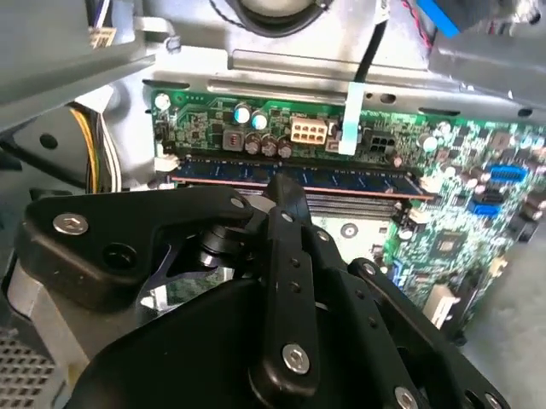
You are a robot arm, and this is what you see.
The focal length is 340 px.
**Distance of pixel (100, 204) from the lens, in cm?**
7.9 cm

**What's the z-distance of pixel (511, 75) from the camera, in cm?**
12.5 cm

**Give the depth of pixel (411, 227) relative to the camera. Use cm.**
20.3 cm

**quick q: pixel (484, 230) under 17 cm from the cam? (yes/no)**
no

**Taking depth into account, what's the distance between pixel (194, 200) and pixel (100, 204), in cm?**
2.7 cm

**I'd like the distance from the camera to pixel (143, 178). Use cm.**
20.9 cm

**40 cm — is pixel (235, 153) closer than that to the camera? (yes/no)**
yes

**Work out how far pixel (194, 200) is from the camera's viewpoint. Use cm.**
10.0 cm

